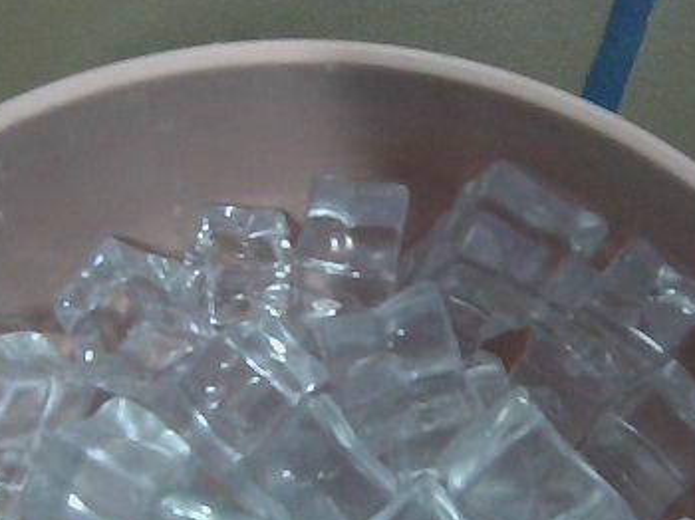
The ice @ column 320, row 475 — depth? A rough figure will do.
172 millimetres from the camera.
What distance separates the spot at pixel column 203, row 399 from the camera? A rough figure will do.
179 millimetres, roughly.
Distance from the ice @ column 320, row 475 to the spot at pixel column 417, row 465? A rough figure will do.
About 18 millimetres, straight-line.
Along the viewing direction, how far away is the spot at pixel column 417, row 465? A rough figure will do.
Its depth is about 171 millimetres.
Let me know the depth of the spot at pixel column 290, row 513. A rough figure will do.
Maybe 171 millimetres.
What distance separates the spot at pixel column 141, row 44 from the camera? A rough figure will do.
About 232 millimetres.
